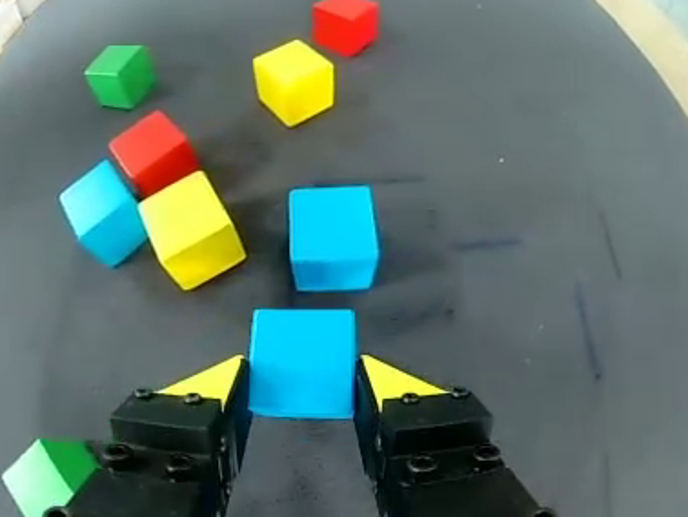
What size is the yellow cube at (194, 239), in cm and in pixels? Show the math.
True span ≈ 4.0 cm
Opposite edges: (166, 189), (215, 276)
Span in pixels = √((215 − 166)² + (276 − 189)²) = 100 px
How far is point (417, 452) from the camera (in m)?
0.066
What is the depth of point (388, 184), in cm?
17.8
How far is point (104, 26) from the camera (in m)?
0.277
